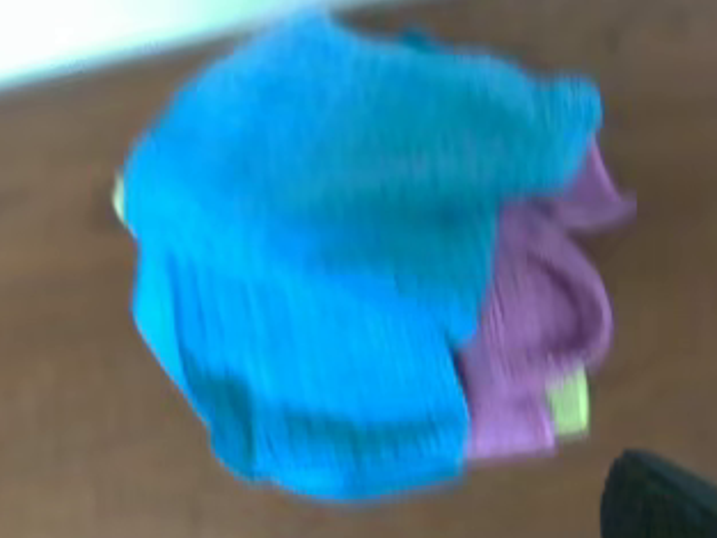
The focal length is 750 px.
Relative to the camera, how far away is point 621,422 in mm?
348

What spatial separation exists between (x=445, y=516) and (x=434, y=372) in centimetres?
7.8

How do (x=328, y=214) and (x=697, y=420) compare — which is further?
(x=697, y=420)

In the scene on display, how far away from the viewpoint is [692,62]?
0.407 m

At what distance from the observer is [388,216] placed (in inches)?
11.07

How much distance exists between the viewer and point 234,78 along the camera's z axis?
0.312 metres

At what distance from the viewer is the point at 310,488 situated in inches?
11.80

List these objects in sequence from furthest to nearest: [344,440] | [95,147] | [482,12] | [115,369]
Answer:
[482,12] > [95,147] > [115,369] > [344,440]

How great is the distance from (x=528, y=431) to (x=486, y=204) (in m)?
0.090

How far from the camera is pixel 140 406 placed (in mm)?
342

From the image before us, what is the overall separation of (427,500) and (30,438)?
18.4 cm

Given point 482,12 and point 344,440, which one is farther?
point 482,12

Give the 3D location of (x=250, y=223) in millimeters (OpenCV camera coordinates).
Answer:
(-41, -17, 275)

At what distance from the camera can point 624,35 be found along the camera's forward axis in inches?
16.23

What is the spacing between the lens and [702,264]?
0.372m

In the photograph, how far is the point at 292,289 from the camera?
11.25 inches

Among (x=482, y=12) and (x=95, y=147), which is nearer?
(x=95, y=147)

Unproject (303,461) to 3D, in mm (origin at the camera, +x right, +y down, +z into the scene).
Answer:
(-23, 76, 297)

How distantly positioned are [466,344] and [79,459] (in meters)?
0.184

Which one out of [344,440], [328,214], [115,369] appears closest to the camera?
[328,214]

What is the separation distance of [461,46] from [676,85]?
0.107 metres

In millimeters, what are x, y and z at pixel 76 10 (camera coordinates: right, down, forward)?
(-155, -143, 386)

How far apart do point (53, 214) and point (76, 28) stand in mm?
109
